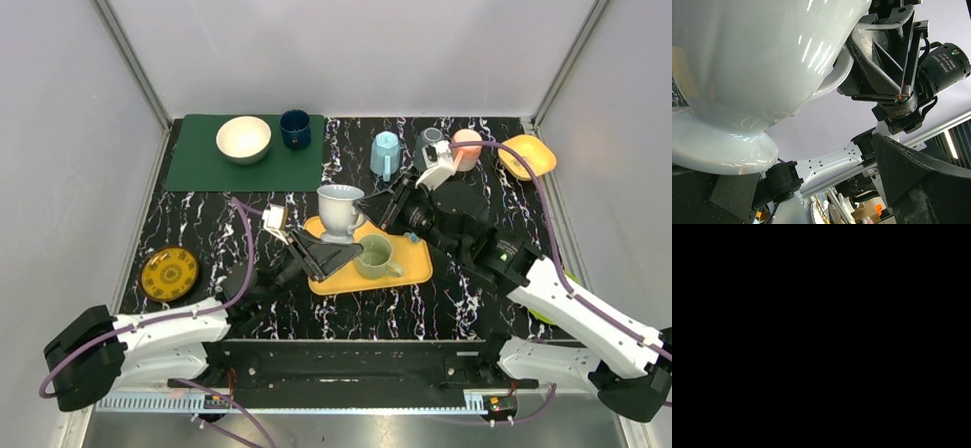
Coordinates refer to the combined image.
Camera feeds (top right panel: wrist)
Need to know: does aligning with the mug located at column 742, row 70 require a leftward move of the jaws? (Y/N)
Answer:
Y
